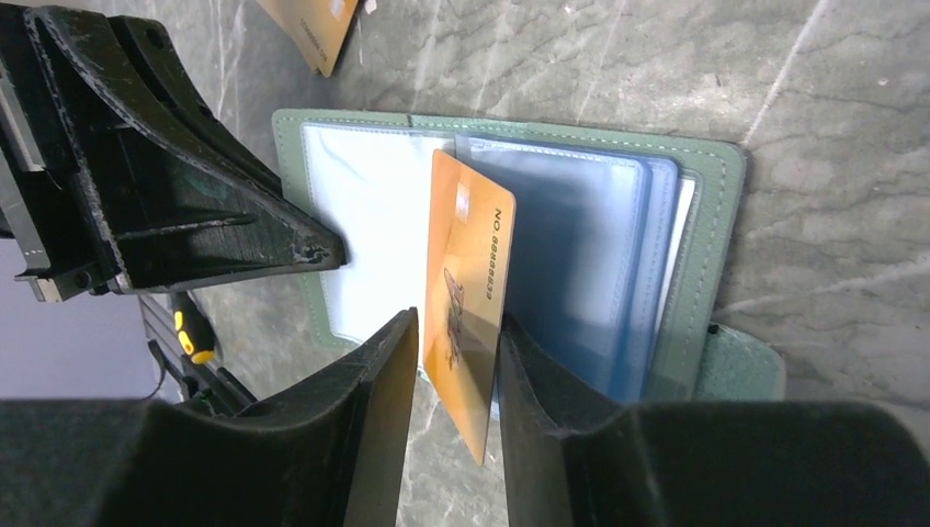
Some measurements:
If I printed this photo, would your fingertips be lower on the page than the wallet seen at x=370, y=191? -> Yes.
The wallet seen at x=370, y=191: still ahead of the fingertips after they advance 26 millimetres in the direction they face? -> yes
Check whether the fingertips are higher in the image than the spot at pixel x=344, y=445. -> Yes.
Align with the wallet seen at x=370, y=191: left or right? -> To reach the wallet seen at x=370, y=191, the hand has to go left.
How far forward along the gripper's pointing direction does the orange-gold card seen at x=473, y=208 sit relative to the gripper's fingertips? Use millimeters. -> Along where the gripper points, the separation between its tips and the orange-gold card seen at x=473, y=208 is 10 millimetres.
